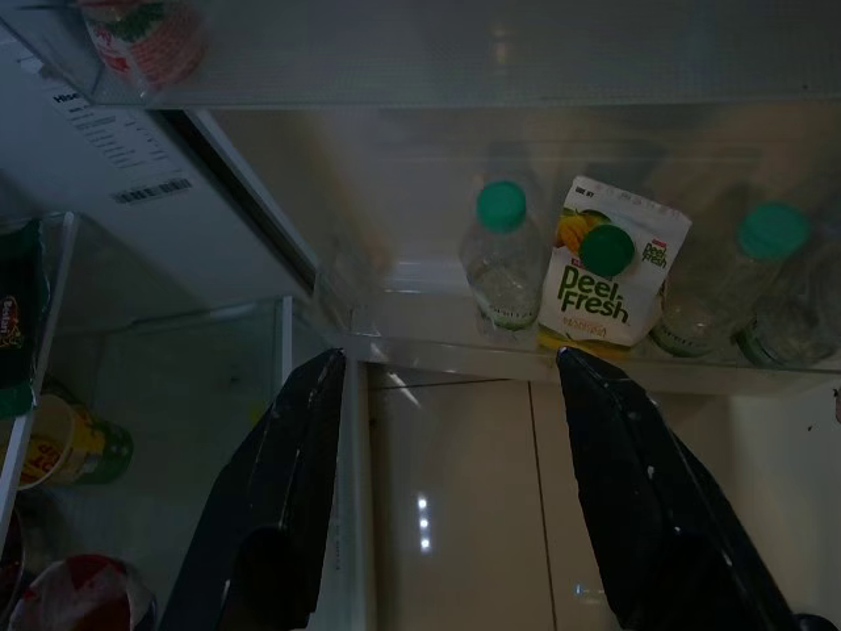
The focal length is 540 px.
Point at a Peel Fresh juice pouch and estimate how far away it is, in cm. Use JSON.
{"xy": [618, 239], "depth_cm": 30.8}
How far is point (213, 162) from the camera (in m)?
0.42
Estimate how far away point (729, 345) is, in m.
0.41
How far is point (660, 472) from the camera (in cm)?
7.3
